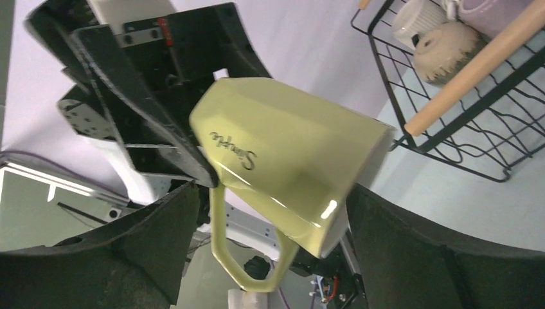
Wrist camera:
**Is the horizontal gap from the mauve cup at pixel (489,15) to the left edge bigger than half the image width?**
yes

**In an image editor, if I drag the mauve cup at pixel (489,15) horizontally until it overlaps the gripper, which direction, left or right, do I drag?**
left

**Would the mauve cup at pixel (489,15) lead if the wooden handle at pixel (528,22) and the mauve cup at pixel (489,15) got reeled in toward the camera together?**
no

